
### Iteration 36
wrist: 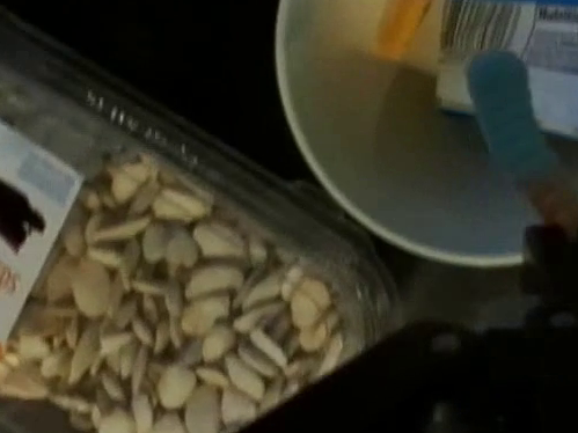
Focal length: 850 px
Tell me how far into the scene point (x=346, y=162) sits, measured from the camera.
24.8 cm.

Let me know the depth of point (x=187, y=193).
28.7 cm.

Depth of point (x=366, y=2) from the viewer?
25.5 cm.


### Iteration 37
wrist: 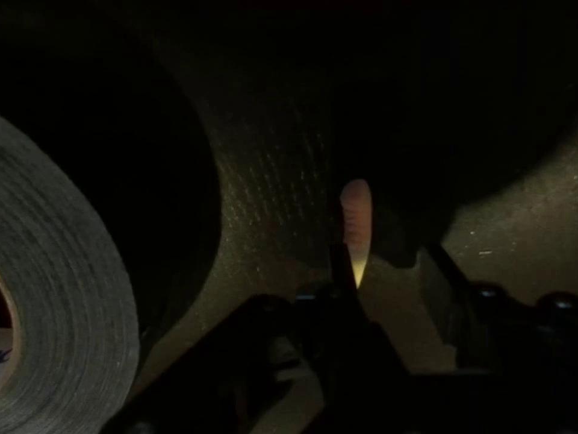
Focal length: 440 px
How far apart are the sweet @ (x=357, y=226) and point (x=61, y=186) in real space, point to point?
10.2 cm.

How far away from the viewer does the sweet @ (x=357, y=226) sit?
17.2 cm.

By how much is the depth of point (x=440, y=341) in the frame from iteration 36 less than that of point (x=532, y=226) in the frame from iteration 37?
5.7 cm.


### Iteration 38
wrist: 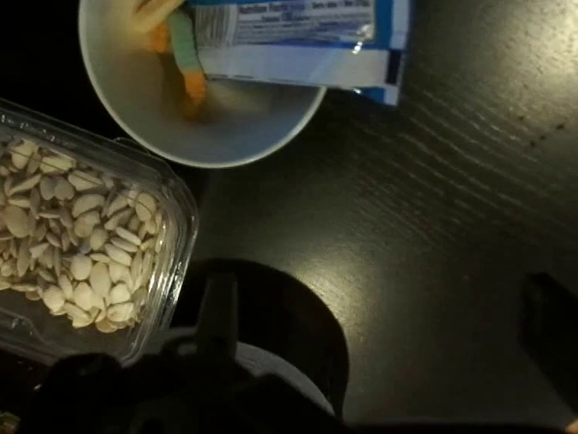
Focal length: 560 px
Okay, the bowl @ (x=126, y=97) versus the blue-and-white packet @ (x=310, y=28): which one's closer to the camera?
The blue-and-white packet.

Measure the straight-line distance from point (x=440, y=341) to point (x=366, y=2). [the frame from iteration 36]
15.9 cm.

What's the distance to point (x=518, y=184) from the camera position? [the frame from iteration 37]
17.1 cm.

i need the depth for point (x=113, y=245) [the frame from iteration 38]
31.2 cm.

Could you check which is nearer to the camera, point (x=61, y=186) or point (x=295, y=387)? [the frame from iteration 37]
Point (x=61, y=186).

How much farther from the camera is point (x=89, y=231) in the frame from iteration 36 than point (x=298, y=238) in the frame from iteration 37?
11.2 cm.

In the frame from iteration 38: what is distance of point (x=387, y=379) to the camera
38.2 cm.

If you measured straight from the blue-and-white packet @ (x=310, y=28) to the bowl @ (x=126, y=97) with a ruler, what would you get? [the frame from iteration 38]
9.9 cm.

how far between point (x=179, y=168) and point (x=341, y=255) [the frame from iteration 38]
11.4 cm.

